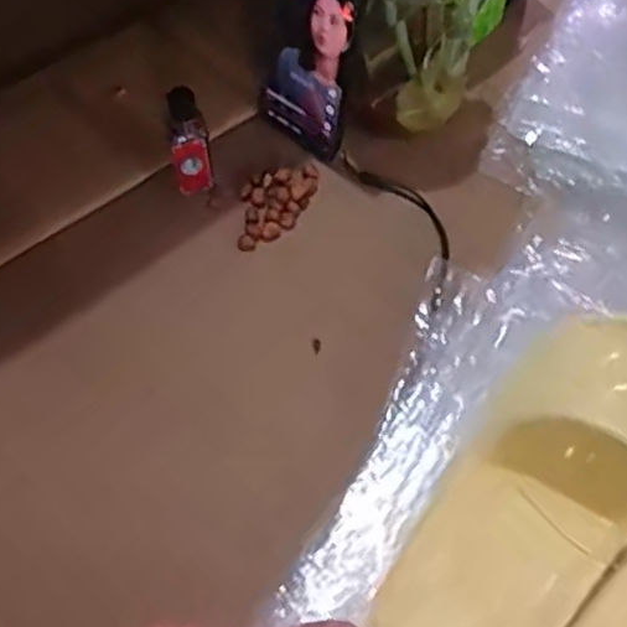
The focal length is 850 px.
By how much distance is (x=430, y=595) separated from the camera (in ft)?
1.44

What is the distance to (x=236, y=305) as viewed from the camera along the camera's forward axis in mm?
599

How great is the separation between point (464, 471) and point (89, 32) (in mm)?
438

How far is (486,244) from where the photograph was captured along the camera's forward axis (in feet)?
1.99

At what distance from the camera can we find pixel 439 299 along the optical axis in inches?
21.39

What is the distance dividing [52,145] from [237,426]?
0.24m

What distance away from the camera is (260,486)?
2.089 feet

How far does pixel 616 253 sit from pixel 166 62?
0.38 meters

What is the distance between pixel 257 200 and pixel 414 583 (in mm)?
278

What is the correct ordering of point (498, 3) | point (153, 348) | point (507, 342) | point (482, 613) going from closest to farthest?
point (482, 613) → point (507, 342) → point (153, 348) → point (498, 3)

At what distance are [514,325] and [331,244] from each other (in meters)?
0.15

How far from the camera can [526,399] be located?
45.6 centimetres

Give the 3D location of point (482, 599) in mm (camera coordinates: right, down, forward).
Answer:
(85, 140, 434)

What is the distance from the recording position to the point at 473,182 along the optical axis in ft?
2.01

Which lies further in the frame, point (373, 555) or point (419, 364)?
point (419, 364)

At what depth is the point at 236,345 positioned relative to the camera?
61.1cm

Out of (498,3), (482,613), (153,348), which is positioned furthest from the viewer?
(498,3)

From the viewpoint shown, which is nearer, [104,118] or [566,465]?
[566,465]

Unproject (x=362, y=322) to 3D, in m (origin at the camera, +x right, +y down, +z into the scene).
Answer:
(0.037, 0.006, 0.626)

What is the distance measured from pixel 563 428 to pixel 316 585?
0.15 metres

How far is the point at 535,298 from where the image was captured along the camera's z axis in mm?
503

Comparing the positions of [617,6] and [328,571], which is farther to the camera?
[617,6]

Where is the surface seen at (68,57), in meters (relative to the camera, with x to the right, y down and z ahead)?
(-0.181, -0.191, 0.634)
